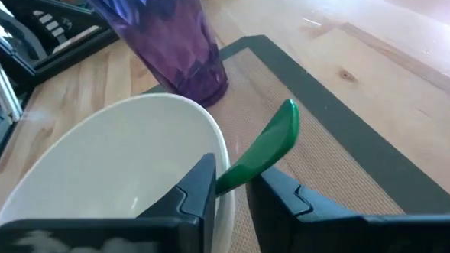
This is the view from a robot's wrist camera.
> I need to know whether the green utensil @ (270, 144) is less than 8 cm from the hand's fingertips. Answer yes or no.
Yes.
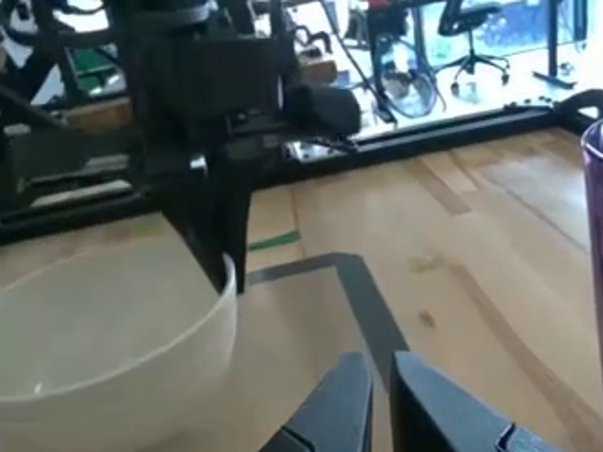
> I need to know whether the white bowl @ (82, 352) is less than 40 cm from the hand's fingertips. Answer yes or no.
Yes.
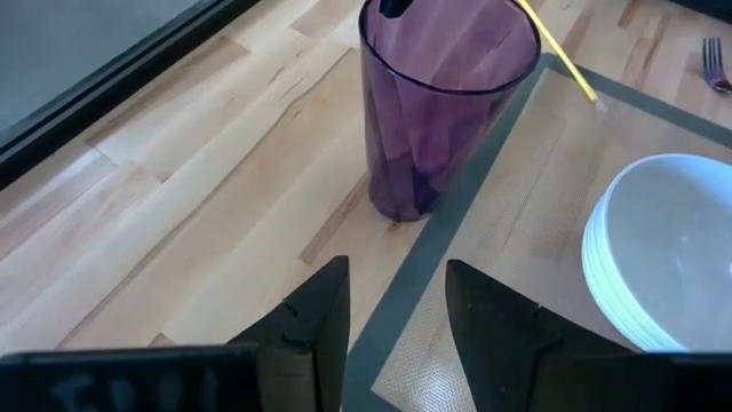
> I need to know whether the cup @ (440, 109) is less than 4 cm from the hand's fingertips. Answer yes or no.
No.
